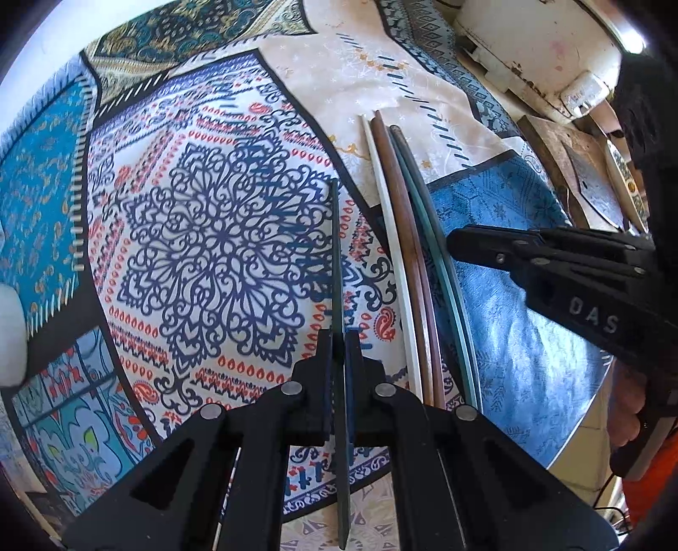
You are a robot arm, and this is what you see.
Prompt: Please tell me the depth of the point at (287, 161) as seen from the camera.
[A] 0.143 meters [B] 0.260 meters
Response: A

Prompt: Need depth of the point at (243, 228) from the camera.
[A] 0.606 meters [B] 0.283 meters [C] 0.133 meters [D] 1.295 meters
Response: C

Prompt: Estimate, in the real 3D scene, the distance from the point at (546, 326) to the point at (287, 161).
[A] 0.378 meters [B] 0.141 meters [C] 0.086 meters [D] 0.231 meters
Response: D

Prompt: For this image, determine the depth of the point at (223, 168).
[A] 0.251 meters [B] 0.137 meters [C] 0.462 meters [D] 0.849 meters
Response: B

Prompt: what is distance of the point at (546, 326) to the camera
[A] 0.162 meters [B] 0.074 meters
Response: A

Prompt: i need the depth for the point at (299, 335)
[A] 0.196 meters [B] 0.053 meters [C] 0.082 meters [D] 0.127 meters
Response: D

